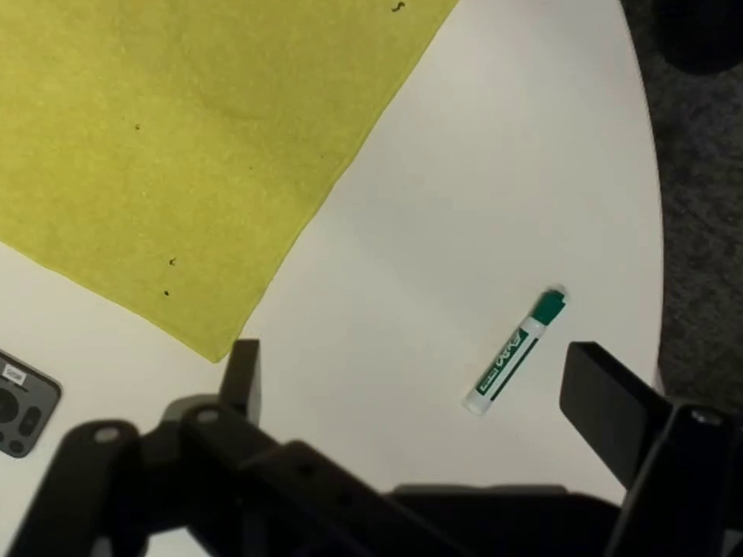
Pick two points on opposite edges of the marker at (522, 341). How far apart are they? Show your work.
Actual size ≈ 12.3 cm
Edges: (471, 410), (560, 290)
Size in the image = sqrt((560 - 471)^2 + (410 - 290)^2) = 149 px
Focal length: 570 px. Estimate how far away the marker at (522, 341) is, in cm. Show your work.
Depth = focal length * actual size / size in the image = 570 * 12.3 / 149 = 47.1 cm
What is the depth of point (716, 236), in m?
1.180
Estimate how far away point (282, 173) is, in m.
0.449
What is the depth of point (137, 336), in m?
0.487
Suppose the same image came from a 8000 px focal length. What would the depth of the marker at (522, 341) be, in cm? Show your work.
Depth = focal length * actual size / size in the image = 8000 * 12.3 / 149 = 660.4 cm
